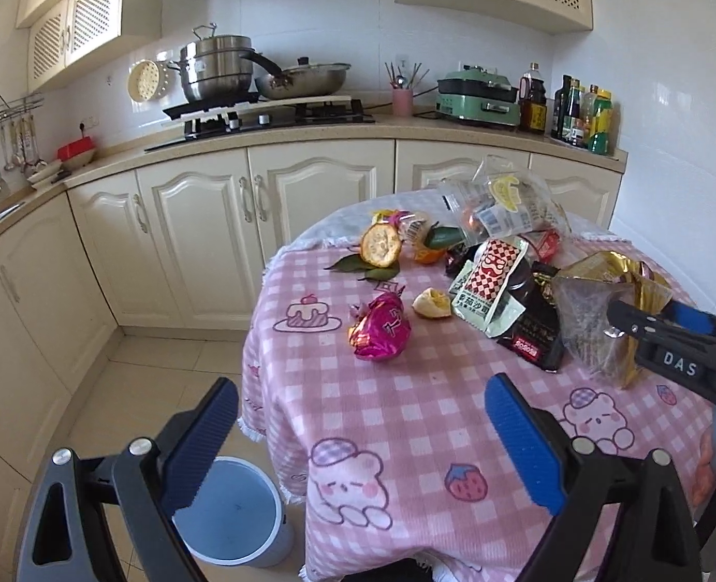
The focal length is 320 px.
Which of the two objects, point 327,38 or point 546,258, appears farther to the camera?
point 327,38

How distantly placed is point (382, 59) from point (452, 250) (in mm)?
1177

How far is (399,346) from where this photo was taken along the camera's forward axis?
0.668ft

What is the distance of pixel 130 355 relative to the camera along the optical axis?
1.141 meters

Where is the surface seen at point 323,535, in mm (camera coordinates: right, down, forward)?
(-26, 182, 185)

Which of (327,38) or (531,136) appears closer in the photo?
(531,136)

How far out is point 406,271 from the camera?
0.321 m

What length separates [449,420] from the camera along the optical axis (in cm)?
17.8

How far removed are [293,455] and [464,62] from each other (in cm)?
147.4

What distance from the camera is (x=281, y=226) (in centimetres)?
92.2

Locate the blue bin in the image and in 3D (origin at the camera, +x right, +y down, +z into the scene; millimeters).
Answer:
(234,520), at (-310, 571, 600)

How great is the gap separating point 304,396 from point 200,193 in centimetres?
87.0

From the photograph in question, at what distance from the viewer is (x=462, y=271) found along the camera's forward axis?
0.291 metres

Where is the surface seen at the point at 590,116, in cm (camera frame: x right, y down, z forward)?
(80.1, -60.2, 75.5)

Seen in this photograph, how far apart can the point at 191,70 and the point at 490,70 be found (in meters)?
1.208

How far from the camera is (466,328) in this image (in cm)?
24.9

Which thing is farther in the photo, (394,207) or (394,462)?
(394,207)

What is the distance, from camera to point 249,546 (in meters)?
0.547
